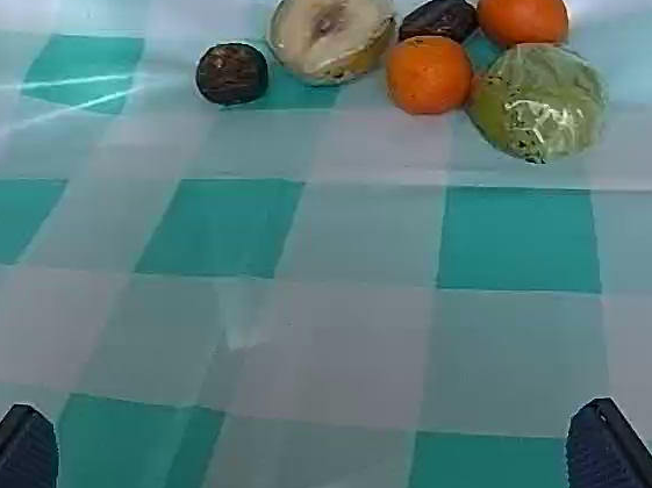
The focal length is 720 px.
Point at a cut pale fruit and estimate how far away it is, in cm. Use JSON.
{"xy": [334, 27], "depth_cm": 34.5}
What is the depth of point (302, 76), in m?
0.34
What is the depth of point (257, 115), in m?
0.34
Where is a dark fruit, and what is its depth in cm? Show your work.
Location: (230, 73)
Endpoints: (195, 74), (267, 74)
Apparent size = 267 - 195 = 72 px
Physical size ≈ 3.6 cm
Depth = focal length · physical size / apparent size = 720 · 3.6 / 72 = 36.0 cm
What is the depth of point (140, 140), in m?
0.34
